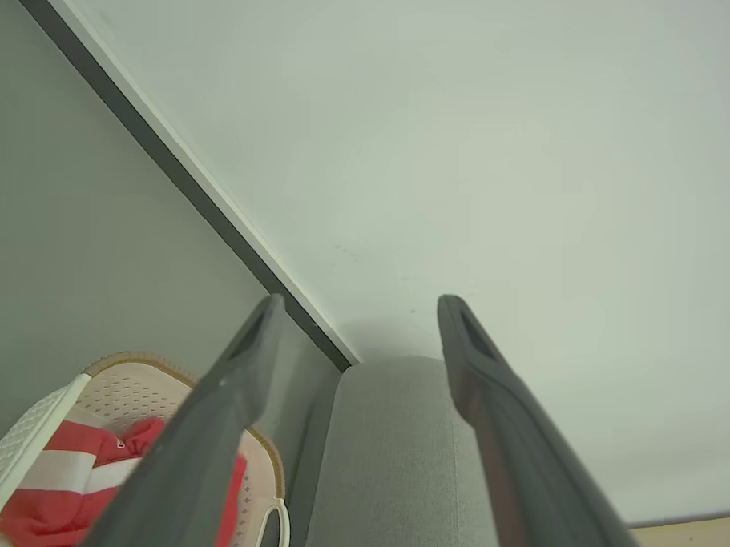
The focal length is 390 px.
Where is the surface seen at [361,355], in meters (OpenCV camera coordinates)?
(-0.006, 0.194, 0.912)

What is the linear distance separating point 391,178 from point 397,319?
0.32 meters

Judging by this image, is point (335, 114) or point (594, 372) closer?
point (335, 114)

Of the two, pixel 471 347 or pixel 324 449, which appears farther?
pixel 324 449

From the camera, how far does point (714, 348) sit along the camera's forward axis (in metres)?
0.80

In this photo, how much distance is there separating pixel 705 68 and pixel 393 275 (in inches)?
21.58

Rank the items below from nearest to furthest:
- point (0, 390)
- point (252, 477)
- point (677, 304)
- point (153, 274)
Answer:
point (0, 390) → point (252, 477) → point (153, 274) → point (677, 304)

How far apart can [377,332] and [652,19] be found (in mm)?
678

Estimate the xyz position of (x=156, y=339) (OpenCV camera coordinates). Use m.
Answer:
(-0.306, 0.098, 0.556)

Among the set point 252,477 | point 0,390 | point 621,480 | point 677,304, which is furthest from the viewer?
point 621,480

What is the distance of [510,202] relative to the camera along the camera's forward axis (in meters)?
0.66

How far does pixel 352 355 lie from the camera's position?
0.91 meters

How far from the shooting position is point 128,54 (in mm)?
560

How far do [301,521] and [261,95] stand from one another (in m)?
0.66

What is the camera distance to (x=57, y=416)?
28.9 centimetres

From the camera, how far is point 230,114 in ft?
1.98

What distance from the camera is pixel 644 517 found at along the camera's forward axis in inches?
51.65

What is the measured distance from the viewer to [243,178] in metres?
0.67

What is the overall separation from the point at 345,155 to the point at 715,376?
3.144ft

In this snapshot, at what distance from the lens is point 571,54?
0.53m

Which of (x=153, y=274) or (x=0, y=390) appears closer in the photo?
(x=0, y=390)

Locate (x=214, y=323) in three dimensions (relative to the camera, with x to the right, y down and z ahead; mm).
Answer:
(-261, 87, 664)

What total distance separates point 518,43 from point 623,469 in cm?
123.6
